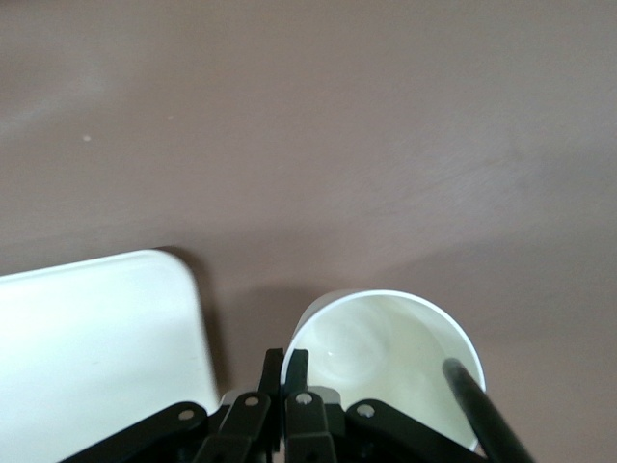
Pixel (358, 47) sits 26.5 cm from the camera.
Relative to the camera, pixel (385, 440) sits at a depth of 9.7 cm.
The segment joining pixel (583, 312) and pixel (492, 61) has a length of 19.0 cm.
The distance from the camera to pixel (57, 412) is 27.7 cm.
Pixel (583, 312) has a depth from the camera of 26.4 cm.
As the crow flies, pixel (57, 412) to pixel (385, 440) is 28.8 cm.
